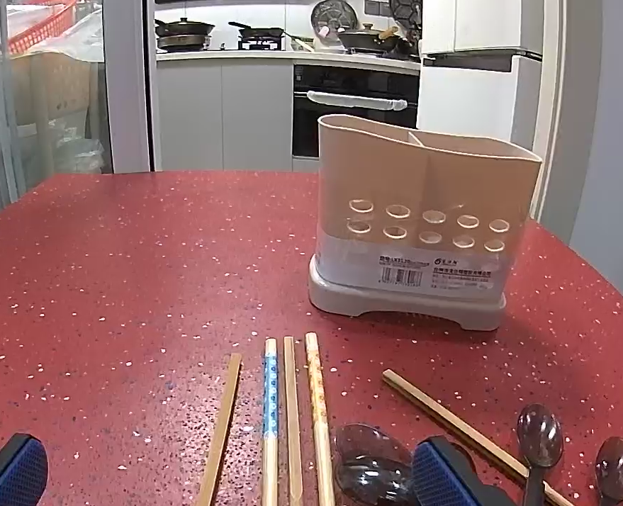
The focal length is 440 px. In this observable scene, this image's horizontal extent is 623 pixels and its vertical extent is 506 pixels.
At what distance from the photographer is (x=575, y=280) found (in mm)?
420

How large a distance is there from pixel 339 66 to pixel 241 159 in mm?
677

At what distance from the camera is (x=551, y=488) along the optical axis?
6.93 inches

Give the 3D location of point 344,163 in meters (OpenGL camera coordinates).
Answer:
(0.022, 0.056, -0.272)

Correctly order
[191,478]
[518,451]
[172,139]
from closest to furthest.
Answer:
[191,478], [518,451], [172,139]

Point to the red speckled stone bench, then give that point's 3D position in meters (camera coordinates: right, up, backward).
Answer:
(81,288), at (-0.188, -0.026, -0.325)

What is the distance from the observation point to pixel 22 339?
25.5 centimetres

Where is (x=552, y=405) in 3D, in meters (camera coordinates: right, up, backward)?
(0.162, -0.091, -0.243)

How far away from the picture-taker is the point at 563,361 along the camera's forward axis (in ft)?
0.942

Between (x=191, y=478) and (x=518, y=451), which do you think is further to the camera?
(x=518, y=451)

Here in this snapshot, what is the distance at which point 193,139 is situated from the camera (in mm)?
2111

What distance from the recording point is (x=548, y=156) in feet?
1.938

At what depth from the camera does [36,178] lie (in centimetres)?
76.3

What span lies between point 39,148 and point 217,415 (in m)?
0.784

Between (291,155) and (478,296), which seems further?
(291,155)

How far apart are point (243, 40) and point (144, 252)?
2.067m

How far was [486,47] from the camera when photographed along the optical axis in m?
0.815

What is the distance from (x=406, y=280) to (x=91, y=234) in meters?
0.328
